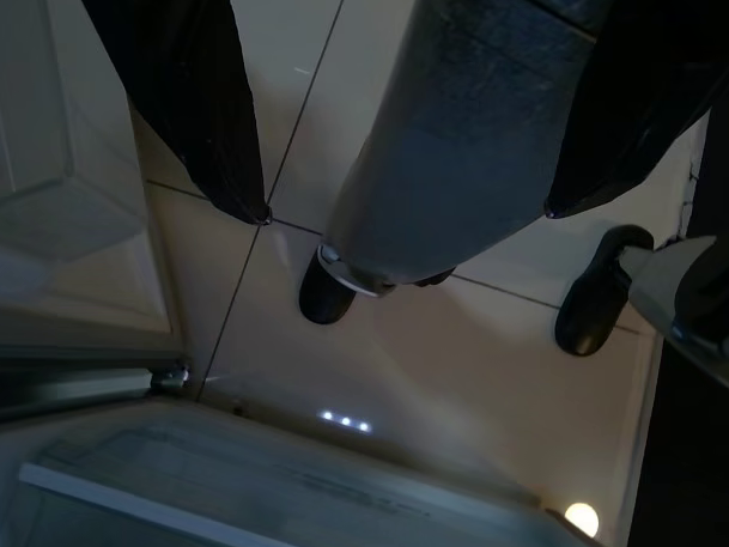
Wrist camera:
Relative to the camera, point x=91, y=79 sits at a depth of 26 centimeters.
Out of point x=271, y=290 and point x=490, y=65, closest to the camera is point x=490, y=65.
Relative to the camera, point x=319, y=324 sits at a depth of 61 centimeters.
